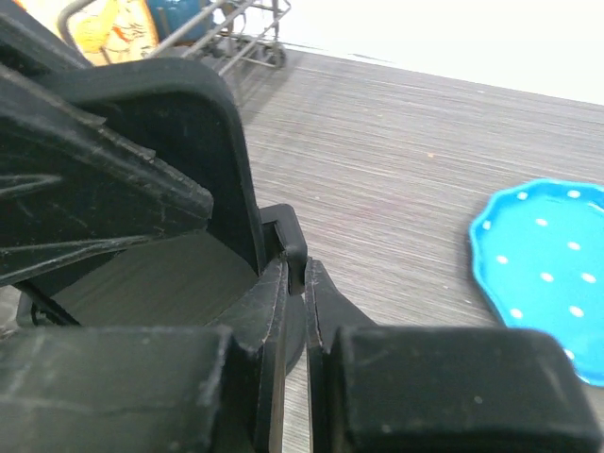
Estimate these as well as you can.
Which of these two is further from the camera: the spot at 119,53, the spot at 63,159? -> the spot at 119,53
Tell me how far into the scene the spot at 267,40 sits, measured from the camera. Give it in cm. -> 51.7 centimetres
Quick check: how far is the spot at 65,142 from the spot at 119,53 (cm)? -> 36.4 centimetres
